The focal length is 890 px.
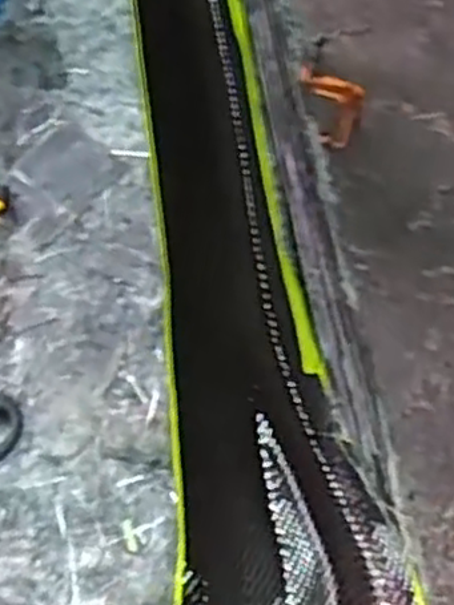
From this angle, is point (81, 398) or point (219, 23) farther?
point (219, 23)

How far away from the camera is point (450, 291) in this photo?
63.39 inches

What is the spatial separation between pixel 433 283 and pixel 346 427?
3.551ft

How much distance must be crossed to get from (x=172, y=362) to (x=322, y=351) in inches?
4.55

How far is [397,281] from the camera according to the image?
5.288 ft

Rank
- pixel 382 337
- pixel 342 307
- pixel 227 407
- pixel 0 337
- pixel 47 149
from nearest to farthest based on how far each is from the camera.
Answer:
pixel 227 407, pixel 342 307, pixel 0 337, pixel 47 149, pixel 382 337

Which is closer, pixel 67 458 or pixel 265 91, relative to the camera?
pixel 67 458

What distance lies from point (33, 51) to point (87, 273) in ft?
0.82

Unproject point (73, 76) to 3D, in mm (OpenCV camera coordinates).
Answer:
(-143, -211, 824)

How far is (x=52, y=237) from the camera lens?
2.433ft

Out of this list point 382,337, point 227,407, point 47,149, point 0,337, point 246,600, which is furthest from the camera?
point 382,337

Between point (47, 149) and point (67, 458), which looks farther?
point (47, 149)

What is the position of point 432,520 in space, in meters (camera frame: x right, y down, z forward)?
(0.322, 0.343, 1.419)

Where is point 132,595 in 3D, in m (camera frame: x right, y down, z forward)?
(-0.065, 0.202, 0.618)

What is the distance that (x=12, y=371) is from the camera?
69.1cm

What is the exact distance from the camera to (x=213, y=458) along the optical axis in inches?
21.18

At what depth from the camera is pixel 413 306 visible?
5.242 ft

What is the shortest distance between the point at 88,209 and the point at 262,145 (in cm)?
15.7

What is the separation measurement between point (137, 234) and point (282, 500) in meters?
0.29

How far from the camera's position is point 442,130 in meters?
1.80

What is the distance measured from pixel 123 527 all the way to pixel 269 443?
0.451 feet

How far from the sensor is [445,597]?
4.462ft

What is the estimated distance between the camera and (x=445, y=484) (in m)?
1.45
